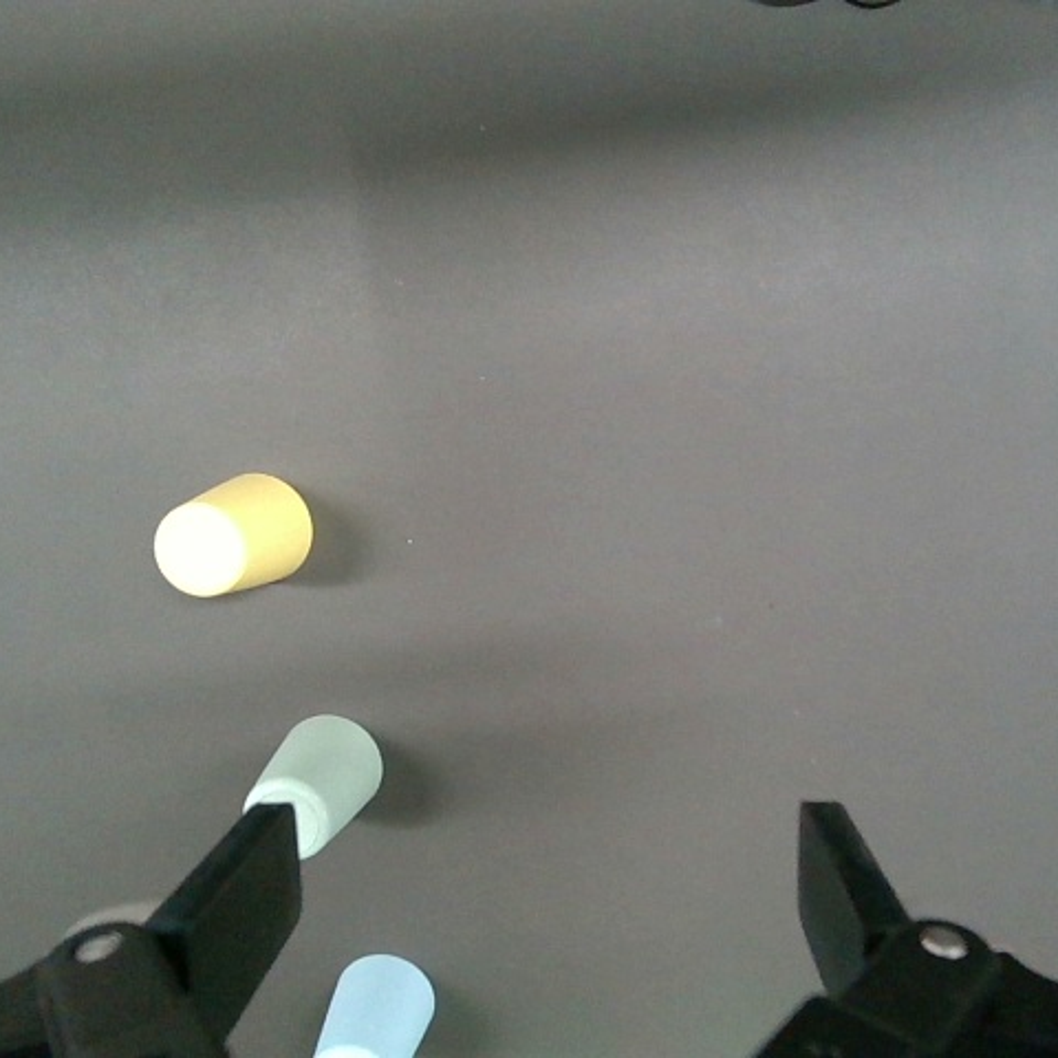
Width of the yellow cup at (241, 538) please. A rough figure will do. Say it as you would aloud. seven centimetres
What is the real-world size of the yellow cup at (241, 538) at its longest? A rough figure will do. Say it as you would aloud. ten centimetres
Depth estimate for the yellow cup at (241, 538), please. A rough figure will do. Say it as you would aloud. fifty-one centimetres
